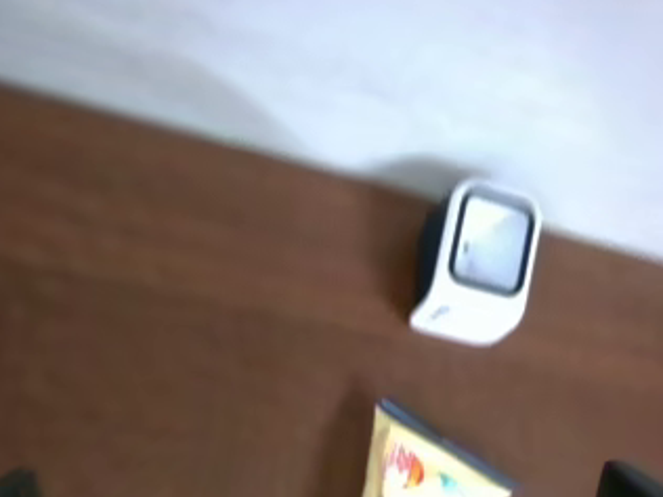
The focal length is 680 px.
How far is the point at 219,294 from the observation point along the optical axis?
568 mm

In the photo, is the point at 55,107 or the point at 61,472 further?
the point at 55,107

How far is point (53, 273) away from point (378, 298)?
27.6cm

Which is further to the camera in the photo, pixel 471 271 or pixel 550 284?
pixel 550 284

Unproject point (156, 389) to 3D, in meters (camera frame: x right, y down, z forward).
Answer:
(-0.135, 0.108, 0.520)

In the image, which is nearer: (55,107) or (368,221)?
(55,107)

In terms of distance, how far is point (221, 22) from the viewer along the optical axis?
0.497m

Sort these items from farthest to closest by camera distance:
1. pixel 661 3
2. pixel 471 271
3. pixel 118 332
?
pixel 471 271 > pixel 118 332 > pixel 661 3

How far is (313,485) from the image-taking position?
1.743 ft

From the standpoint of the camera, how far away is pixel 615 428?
649 millimetres

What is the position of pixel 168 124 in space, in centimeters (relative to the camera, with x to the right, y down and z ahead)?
(-14.7, -11.1, 61.6)

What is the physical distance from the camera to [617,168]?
61.2 cm

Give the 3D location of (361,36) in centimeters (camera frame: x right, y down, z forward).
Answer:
(2.2, -15.3, 49.6)

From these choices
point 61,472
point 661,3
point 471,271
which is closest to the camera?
point 661,3

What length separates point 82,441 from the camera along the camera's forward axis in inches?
19.18

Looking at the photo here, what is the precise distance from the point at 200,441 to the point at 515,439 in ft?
0.923

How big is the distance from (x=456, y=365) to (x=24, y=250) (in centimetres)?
37.9

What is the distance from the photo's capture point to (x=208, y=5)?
0.483 metres

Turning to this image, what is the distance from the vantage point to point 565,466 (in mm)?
615

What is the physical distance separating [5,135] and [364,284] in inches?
12.98

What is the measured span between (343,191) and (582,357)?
28.6 centimetres

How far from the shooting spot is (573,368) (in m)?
0.662

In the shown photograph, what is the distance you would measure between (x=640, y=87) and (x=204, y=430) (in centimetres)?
42.1
